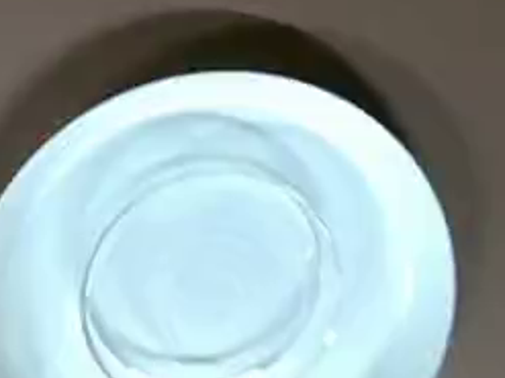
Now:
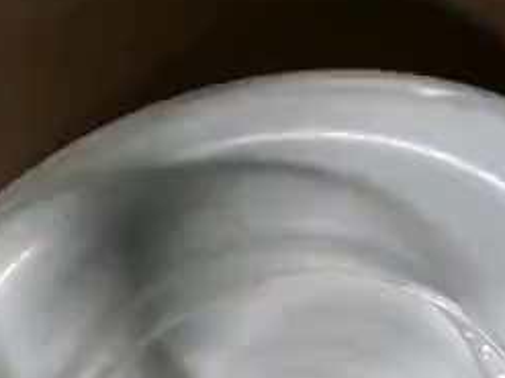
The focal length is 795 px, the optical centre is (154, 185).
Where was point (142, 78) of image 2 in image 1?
[149, 61]
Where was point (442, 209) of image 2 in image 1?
[299, 144]
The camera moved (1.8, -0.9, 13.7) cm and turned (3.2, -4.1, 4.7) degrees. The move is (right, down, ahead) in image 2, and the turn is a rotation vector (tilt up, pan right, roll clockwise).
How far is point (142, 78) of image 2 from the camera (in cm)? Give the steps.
Match in image 1: (149, 61)
Lens distortion: small
Without the rotation = (149, 61) rotated by (-3.2, 4.1, -4.7) degrees = (197, 104)
Shift in x = 197 − 142 = 55 px
Pixels from centre = 197 − 154 = 43 px
Depth = (focal length × move right − pixels from centre × move ahead) ÷ shift = (795 × 1.8 − 43 × 13.7) ÷ 55 = (1431 − 589.1) ÷ 55 = 841.9 ÷ 55 = 15.3 cm
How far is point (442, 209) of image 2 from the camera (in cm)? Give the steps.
Match in image 1: (299, 144)
Lens distortion: small
Without the rotation = (299, 144) rotated by (-3.2, 4.1, -4.7) degrees = (356, 174)
Shift in x = 356 − 442 = -86 px
Pixels from centre = 356 − 154 = 202 px
Depth = (focal length × move right − pixels from centre × move ahead) ÷ shift = (795 × 1.8 − 202 × 13.7) ÷ (-86) = (1431 − 2767.4) ÷ (-86) = -1336.4 ÷ (-86) = 15.5 cm
